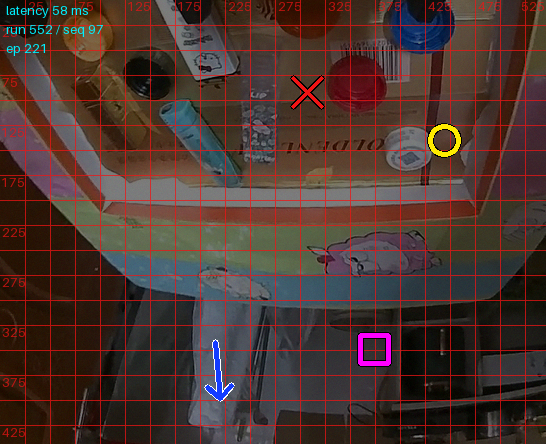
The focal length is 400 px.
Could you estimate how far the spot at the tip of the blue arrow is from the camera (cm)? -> 125.1 centimetres.
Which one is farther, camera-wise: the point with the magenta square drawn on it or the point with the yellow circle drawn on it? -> The point with the magenta square drawn on it.
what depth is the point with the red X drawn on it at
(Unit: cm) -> 20.9 centimetres.
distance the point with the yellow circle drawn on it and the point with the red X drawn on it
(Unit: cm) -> 9.4 centimetres.
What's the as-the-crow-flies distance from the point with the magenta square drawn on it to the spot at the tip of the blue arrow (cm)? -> 89.2 centimetres.
